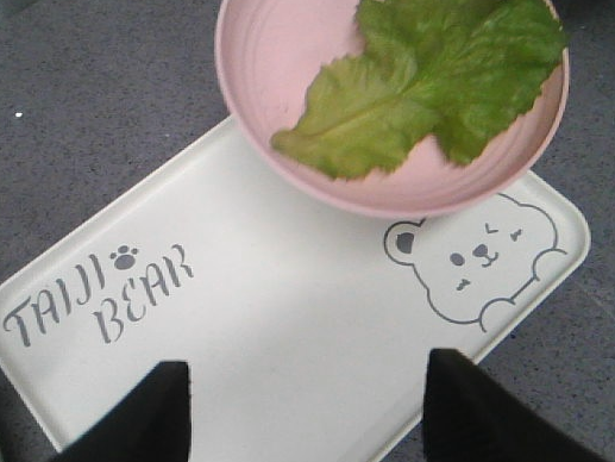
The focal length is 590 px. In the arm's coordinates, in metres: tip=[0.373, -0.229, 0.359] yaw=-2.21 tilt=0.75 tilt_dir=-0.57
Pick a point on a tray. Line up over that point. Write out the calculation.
Tray: pixel (306, 311)
Spot straight below the gripper: (315, 450)
Gap right in the image: about -0.006 m
Gap up in the image: about 0.090 m
Image right, in the arm's axes = (cos(yaw), sin(yaw)) = (cos(-2.21), sin(-2.21)) = (-0.597, -0.803)
Image up, in the arm's axes = (-sin(yaw), cos(yaw)) = (0.803, -0.597)
Move = gap right * image right + gap up * image up = -0.006 * (-0.597, -0.803) + 0.090 * (0.803, -0.597) = (0.076, -0.049) m
Target = tip + move = (0.373, -0.229) + (0.076, -0.049) = (0.449, -0.278) m
Distance to move = sqrt(0.076^2 + (-0.049)^2) = 0.090 m
Lined up to begin with (within 0.02 m)? 0.090 >= 0.02, so no
